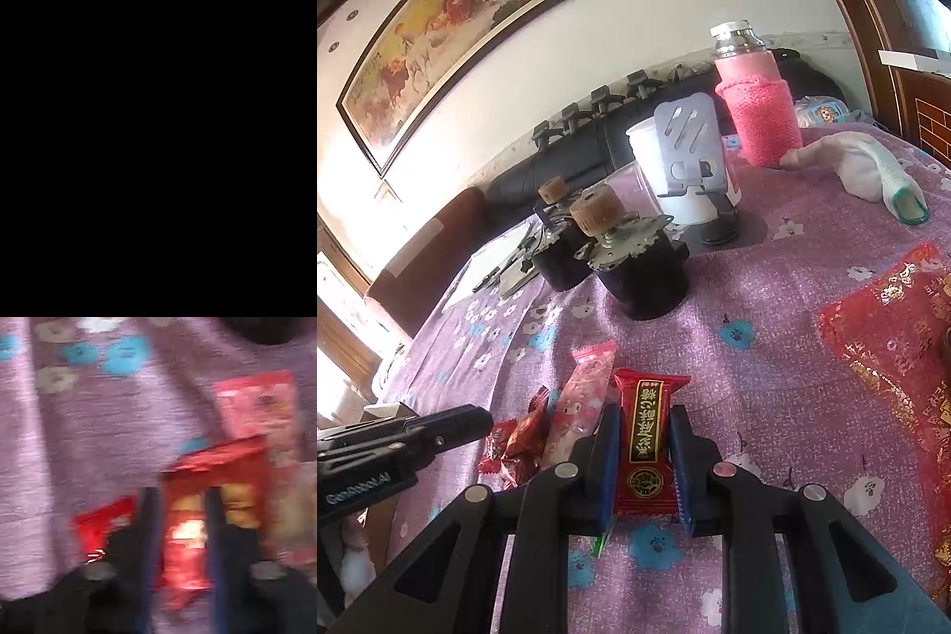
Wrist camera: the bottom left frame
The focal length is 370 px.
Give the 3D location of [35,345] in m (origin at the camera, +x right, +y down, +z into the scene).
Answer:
(-0.069, -0.069, 0.190)

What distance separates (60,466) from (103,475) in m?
0.020

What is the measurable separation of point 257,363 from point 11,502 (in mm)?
151

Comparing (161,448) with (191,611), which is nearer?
(191,611)

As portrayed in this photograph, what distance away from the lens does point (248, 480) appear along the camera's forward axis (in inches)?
5.35

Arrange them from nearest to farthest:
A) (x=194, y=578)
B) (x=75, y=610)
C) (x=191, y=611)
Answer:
1. (x=75, y=610)
2. (x=194, y=578)
3. (x=191, y=611)

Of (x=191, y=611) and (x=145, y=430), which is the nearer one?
(x=191, y=611)

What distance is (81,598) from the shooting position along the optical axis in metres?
0.073

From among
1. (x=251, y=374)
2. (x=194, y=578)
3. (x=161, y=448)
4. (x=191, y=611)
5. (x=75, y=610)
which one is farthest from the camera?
(x=251, y=374)

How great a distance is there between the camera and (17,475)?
16.6cm

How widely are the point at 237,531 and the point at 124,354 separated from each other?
0.420ft

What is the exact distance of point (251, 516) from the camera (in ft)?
0.446

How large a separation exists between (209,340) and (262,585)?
0.533 ft

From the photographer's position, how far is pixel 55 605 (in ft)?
0.229

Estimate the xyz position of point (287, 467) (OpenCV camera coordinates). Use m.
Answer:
(0.058, -0.002, 0.162)

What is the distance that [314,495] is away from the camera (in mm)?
162

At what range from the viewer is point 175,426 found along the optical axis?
179 mm

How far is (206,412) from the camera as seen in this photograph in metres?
0.182

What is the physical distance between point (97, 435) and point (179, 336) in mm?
76

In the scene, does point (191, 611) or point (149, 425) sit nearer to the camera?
point (191, 611)

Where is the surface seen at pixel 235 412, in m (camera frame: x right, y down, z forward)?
(0.037, -0.030, 0.176)

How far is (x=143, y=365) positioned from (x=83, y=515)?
0.083 m

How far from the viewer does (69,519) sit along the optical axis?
0.532ft
